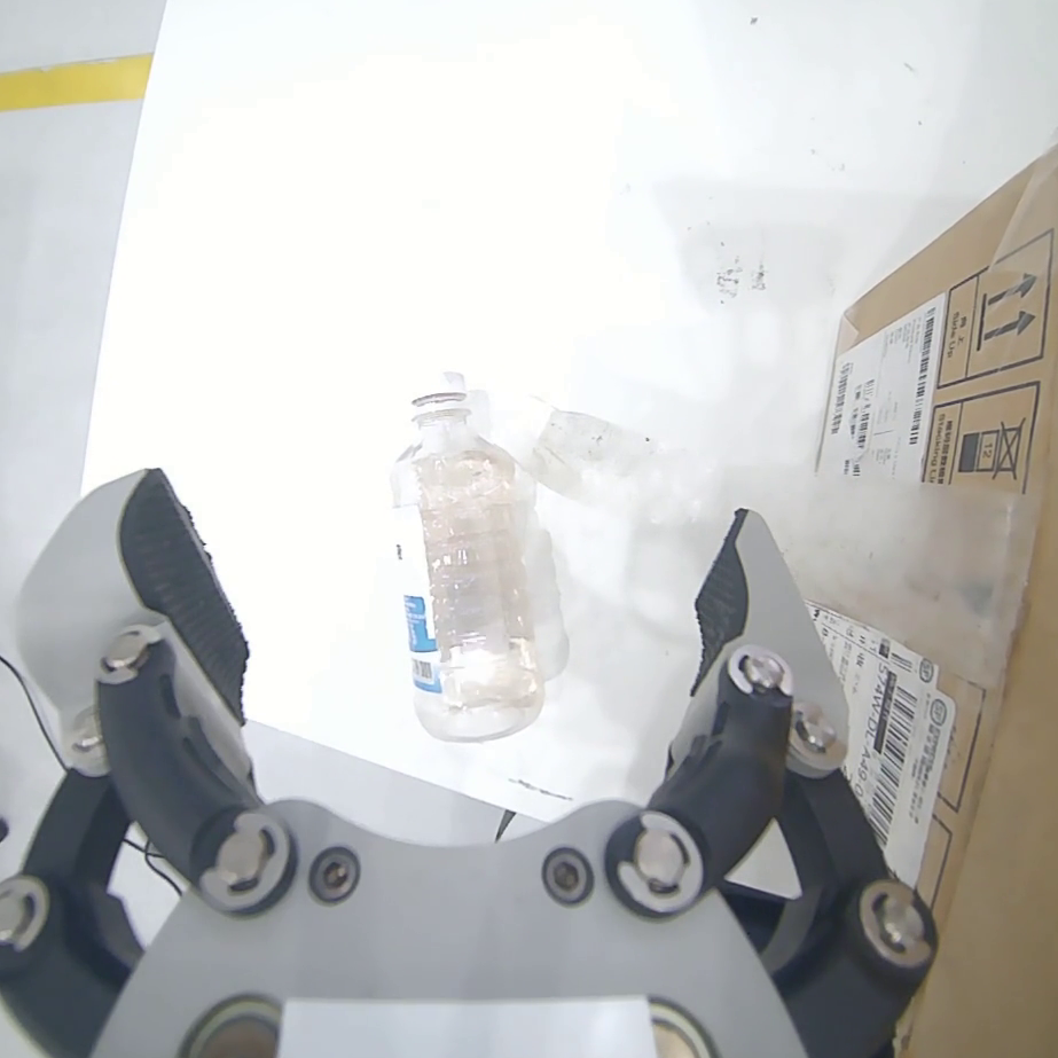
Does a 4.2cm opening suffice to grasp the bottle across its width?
Nope.
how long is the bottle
It comes to about 19.7cm.
